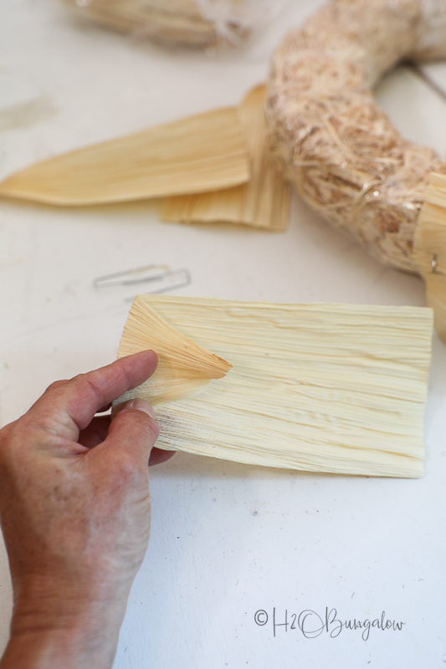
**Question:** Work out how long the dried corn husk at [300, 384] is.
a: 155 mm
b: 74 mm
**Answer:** a: 155 mm

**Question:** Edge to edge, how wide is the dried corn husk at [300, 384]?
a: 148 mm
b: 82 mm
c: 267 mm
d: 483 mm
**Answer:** b: 82 mm

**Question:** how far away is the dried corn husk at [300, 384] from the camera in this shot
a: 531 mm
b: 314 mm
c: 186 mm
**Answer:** b: 314 mm

